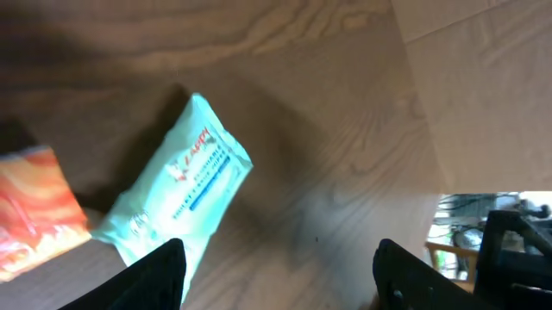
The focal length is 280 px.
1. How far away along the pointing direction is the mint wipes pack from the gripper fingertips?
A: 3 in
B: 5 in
A
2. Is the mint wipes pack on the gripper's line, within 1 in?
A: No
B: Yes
A
